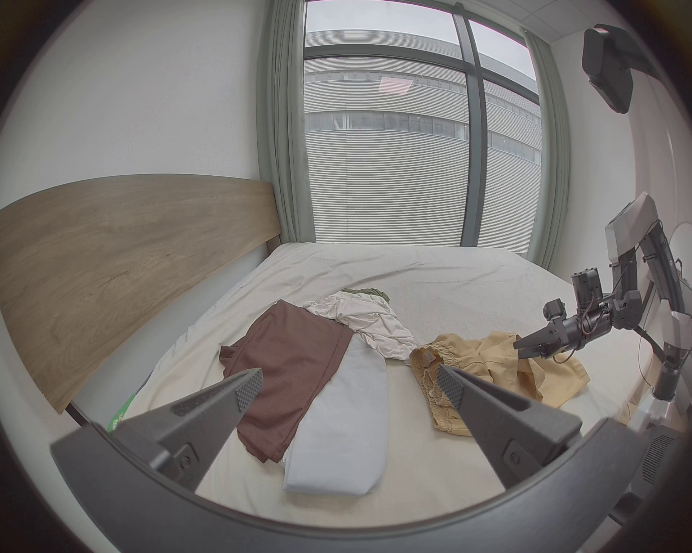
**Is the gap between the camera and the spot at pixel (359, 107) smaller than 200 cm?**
Yes

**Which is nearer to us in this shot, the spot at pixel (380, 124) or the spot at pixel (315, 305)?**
spot at pixel (315, 305)

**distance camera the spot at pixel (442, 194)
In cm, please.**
138.1

